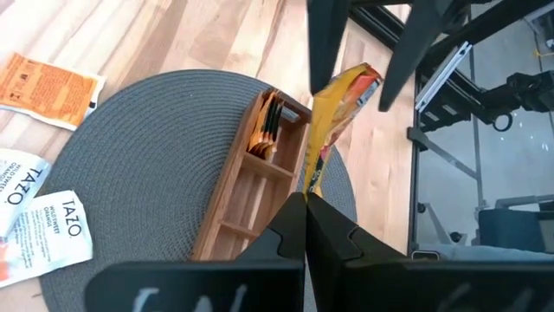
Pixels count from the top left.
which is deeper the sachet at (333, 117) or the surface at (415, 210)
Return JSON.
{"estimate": "surface at (415, 210)"}
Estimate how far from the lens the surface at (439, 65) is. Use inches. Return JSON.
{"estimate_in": 23.2}
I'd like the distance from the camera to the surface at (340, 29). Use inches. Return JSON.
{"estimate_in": 5.3}
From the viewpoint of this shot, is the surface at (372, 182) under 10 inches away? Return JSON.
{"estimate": false}
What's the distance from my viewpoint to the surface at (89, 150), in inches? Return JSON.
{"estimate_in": 10.7}
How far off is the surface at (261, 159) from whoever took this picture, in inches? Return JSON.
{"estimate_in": 12.4}
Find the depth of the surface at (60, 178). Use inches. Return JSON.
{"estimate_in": 10.1}
